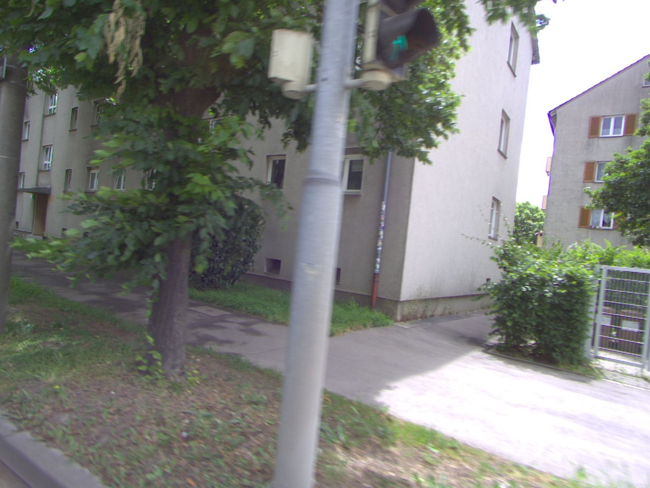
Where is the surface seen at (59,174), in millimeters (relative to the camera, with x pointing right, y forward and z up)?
(-12735, 19317, 3202)

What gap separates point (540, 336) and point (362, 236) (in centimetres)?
391

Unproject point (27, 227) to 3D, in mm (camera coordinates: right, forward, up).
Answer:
(-15963, 21502, 845)

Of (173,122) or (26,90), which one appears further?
(26,90)

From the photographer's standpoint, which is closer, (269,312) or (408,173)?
(269,312)

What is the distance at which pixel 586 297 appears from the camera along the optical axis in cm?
663

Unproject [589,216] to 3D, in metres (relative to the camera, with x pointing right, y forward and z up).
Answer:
(16.51, 25.13, 1.67)

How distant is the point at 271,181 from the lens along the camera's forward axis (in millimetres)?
11115

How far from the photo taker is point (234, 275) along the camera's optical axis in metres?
8.73

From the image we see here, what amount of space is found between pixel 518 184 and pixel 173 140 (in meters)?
15.2

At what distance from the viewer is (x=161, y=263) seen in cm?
310

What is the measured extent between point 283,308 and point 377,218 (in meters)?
2.82

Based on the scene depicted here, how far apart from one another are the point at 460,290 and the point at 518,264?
12.3 feet

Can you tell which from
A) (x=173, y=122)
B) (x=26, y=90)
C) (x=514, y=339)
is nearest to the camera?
(x=173, y=122)

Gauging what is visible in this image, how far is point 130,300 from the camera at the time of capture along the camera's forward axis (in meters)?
7.28

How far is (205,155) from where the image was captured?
3142 mm

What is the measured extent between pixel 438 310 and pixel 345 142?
8779mm

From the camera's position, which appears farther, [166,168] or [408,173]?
[408,173]

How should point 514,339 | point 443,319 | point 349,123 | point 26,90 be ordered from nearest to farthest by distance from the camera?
1. point 349,123
2. point 26,90
3. point 514,339
4. point 443,319

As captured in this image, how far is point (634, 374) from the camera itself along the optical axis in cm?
685

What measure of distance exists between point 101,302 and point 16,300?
1175mm

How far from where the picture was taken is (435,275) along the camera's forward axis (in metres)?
9.59

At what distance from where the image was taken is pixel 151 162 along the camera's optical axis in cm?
289
